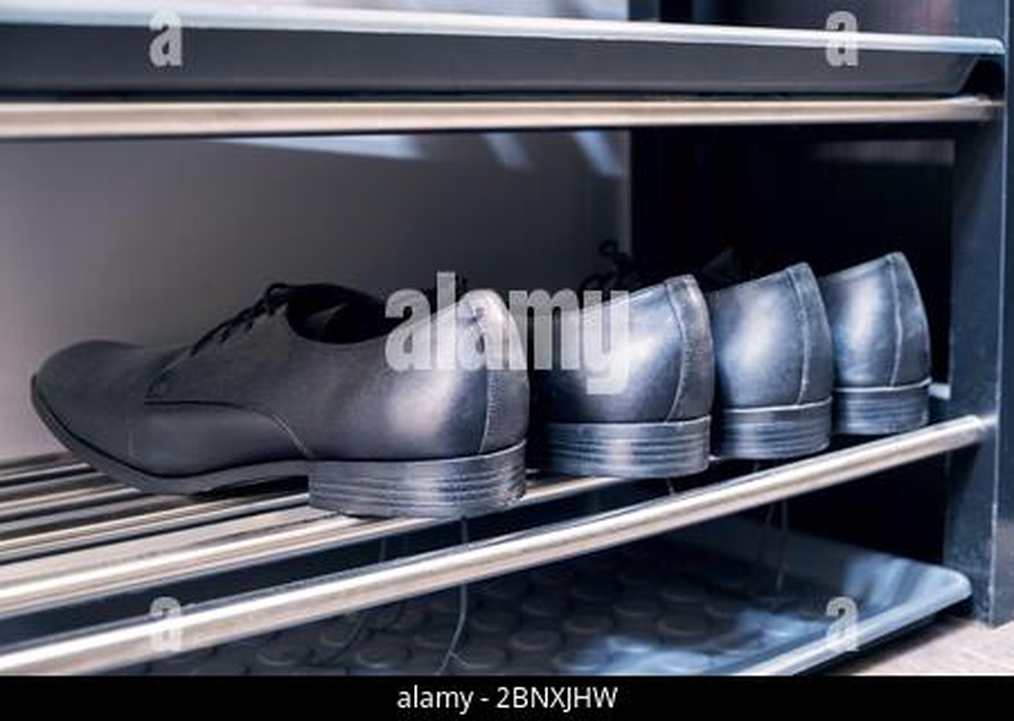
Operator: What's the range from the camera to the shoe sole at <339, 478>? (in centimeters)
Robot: 94 centimeters
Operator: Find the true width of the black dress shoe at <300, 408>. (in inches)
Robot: 5 inches
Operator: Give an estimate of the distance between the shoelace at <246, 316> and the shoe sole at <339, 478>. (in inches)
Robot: 5 inches
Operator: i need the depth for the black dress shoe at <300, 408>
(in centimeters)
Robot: 94 centimeters
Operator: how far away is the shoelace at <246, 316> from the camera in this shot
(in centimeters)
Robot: 102 centimeters
